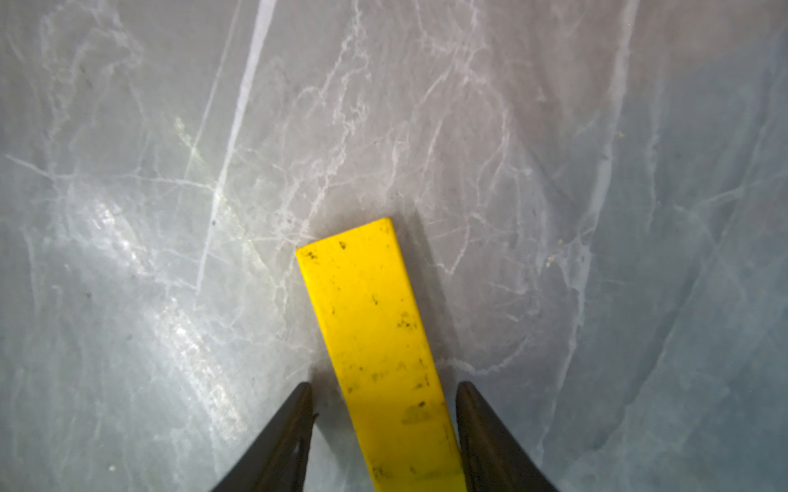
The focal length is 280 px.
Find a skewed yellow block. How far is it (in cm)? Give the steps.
Pixel: (354, 272)
Endpoints: (338, 380), (430, 353)
Span in pixels = √((430 − 338)² + (380 − 353)²) = 96 px
True span ≈ 2.9 cm
Depth = focal length × true span ÷ span in pixels = 280 × 2.9 ÷ 96 = 8.5 cm
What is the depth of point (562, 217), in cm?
10.1
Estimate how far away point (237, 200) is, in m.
0.091
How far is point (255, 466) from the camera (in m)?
0.062
